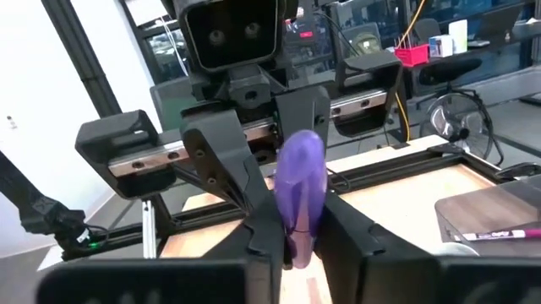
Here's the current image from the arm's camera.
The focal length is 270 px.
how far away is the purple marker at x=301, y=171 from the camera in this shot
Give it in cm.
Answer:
7.7
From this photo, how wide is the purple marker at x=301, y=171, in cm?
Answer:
1.5
